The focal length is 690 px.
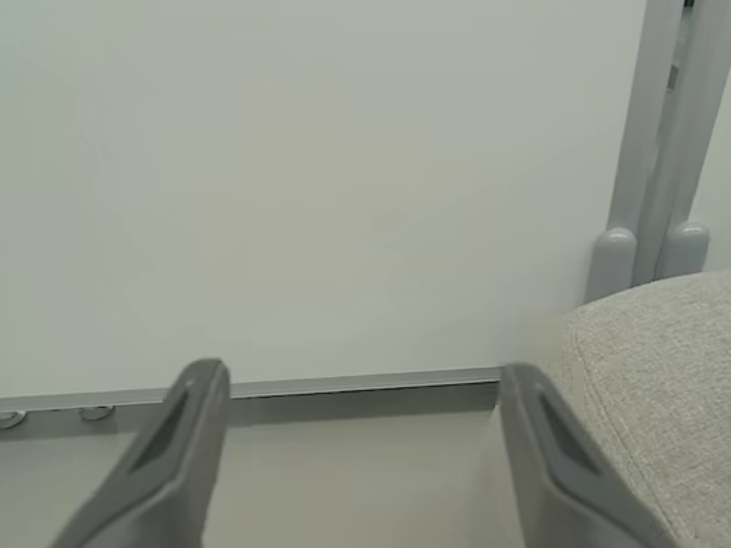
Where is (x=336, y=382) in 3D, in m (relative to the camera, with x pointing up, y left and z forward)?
(-0.116, 0.030, 0.715)

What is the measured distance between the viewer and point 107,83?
54.2 centimetres

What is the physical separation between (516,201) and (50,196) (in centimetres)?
41.1

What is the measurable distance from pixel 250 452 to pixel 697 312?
1.685 feet

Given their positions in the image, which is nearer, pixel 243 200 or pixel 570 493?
pixel 570 493

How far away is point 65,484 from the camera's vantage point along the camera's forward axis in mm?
692

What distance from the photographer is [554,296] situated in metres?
0.68

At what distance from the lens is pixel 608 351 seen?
34.1cm

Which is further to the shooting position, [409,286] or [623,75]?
[409,286]

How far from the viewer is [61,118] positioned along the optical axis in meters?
0.55

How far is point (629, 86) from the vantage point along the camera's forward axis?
0.58 m

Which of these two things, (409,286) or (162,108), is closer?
(162,108)

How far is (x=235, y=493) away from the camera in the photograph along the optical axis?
67.8cm

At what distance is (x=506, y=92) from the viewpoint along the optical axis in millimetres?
572

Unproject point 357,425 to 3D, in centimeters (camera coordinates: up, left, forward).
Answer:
(-17.1, 0.9, 75.6)

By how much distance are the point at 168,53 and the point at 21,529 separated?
47.9 cm

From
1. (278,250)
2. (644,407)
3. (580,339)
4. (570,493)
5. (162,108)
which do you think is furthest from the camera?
(278,250)

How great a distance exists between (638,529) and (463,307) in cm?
60.4

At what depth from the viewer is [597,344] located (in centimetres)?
35.0

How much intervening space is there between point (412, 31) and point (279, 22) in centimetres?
10.2

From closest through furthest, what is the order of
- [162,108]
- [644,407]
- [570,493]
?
[570,493]
[644,407]
[162,108]

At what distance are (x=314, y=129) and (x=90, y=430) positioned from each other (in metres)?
0.45

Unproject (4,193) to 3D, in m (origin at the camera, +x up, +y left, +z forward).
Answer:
(0.070, 0.313, 0.582)
